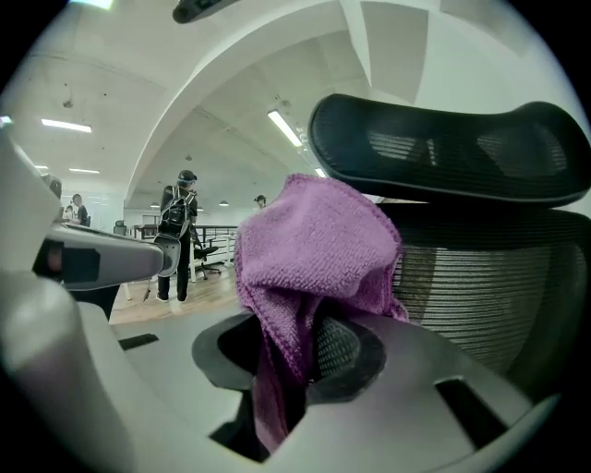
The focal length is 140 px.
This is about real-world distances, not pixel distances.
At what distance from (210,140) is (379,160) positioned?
13.660 ft

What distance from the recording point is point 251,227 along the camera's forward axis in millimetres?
82

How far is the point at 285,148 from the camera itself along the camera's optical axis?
3.596 meters

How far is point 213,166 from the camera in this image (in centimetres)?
386.5

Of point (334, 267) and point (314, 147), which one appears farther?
point (314, 147)

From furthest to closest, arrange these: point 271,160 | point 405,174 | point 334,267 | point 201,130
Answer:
point 271,160, point 201,130, point 405,174, point 334,267

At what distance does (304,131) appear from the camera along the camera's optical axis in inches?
93.09

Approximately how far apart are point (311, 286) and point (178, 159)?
16.446ft

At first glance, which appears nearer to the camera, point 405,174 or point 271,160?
point 405,174

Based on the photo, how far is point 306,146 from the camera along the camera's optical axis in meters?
2.897

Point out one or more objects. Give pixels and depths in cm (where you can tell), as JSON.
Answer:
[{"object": "curved black headrest", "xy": [444, 152]}, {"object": "crumpled purple terry cloth", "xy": [314, 249], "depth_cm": 6.7}]

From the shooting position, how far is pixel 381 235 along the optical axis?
68mm

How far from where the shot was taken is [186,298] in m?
1.591

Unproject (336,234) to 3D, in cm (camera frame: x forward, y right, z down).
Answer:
(6.7, 2.2, 0.0)

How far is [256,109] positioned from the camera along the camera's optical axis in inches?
84.97

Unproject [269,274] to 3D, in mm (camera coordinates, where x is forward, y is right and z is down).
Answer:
(68, -12, 20)

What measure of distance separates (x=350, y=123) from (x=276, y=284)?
0.143 metres

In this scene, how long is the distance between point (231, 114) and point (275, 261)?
349.0 cm
